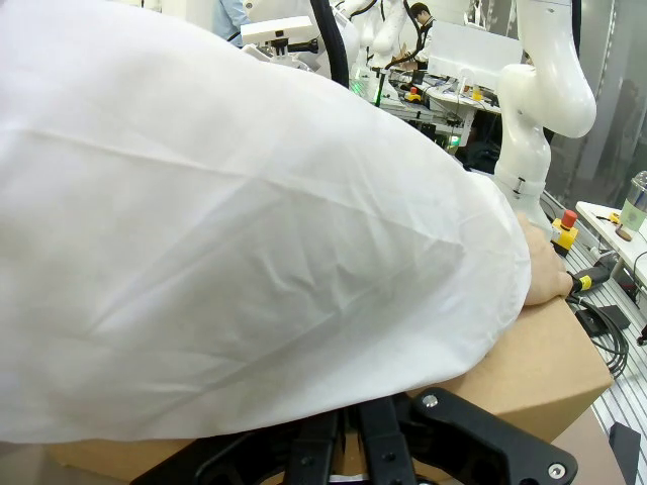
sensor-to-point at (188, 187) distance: 7.8 centimetres
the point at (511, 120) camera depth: 63.0 centimetres
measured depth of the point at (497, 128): 223.9 centimetres
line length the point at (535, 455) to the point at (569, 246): 88.6 centimetres
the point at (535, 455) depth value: 6.7 centimetres
